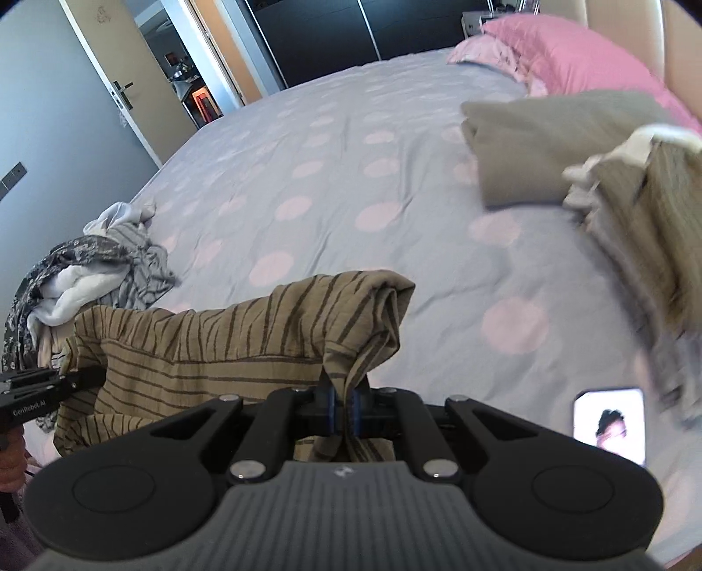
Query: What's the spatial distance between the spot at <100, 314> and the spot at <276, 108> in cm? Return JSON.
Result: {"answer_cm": 118.5}
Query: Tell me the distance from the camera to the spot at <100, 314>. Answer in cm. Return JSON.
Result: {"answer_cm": 22.0}
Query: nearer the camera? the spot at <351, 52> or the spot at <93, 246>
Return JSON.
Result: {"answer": "spot at <93, 246>"}
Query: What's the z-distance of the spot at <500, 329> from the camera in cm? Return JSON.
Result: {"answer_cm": 29.9}
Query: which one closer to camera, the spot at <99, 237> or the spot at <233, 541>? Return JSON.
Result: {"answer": "spot at <233, 541>"}
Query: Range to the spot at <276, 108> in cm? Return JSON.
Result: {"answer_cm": 112.3}
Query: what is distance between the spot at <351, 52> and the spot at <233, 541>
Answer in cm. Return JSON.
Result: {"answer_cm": 249.2}
